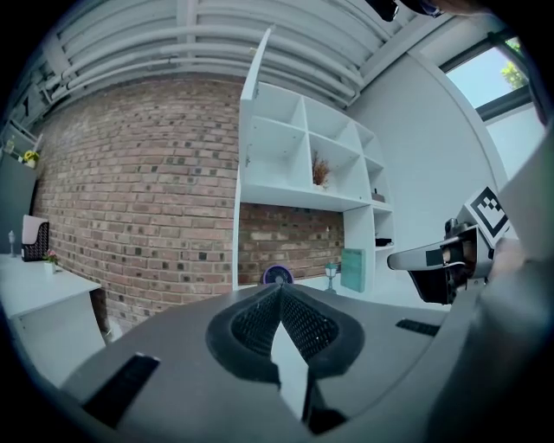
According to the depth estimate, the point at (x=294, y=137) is 60.0 centimeters from the camera.
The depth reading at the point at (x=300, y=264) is 79.5 centimeters.
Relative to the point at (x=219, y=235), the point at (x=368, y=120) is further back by 36.9 centimeters.
